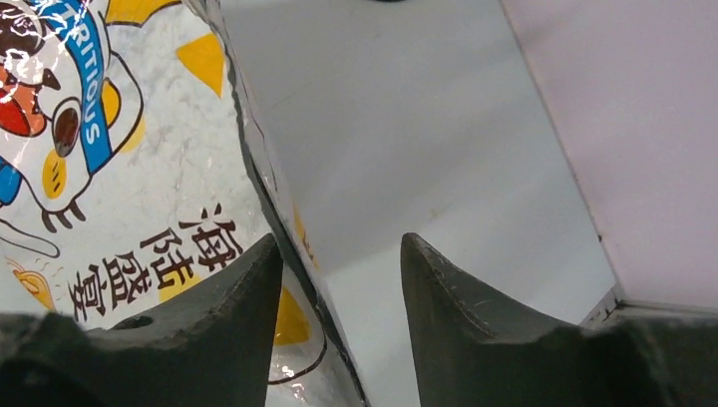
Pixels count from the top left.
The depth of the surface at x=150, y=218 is 17.1 cm.
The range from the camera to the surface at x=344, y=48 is 47.6 cm.
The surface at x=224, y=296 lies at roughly 9.0 cm from the camera.
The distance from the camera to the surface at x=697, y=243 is 59.7 cm.
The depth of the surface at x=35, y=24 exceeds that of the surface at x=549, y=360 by 12.1 cm.
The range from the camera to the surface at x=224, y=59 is 14.0 cm.
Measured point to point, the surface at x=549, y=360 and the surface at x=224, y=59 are 13.1 cm apart.
